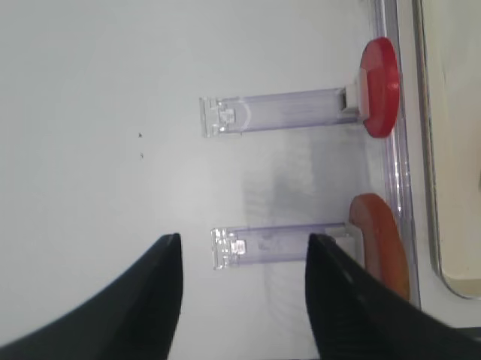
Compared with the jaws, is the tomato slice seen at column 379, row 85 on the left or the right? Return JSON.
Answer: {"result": "right"}
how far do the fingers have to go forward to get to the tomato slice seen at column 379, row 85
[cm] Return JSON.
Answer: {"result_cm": 17.9}
